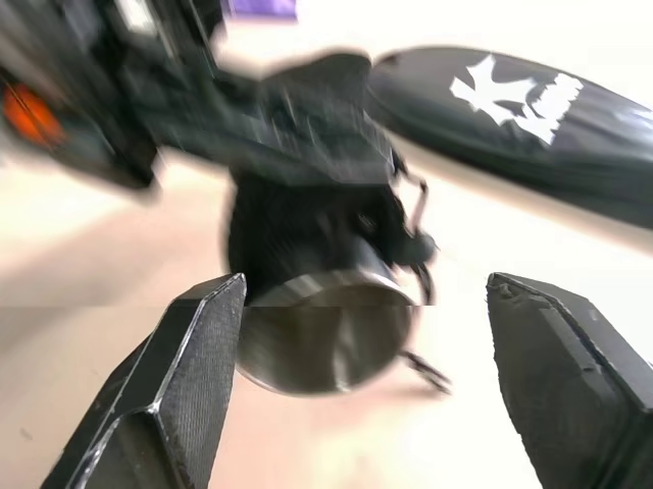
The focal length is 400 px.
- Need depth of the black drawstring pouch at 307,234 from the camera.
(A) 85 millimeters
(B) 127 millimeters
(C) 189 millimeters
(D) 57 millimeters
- B
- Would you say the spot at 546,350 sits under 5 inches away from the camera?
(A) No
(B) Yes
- B
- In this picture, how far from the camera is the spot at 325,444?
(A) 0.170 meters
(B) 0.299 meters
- A
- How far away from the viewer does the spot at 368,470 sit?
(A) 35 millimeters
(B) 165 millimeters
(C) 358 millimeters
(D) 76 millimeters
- B
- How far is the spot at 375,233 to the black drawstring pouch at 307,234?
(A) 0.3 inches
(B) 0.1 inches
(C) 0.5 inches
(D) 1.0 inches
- D
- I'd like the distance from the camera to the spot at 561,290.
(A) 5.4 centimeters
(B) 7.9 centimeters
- B
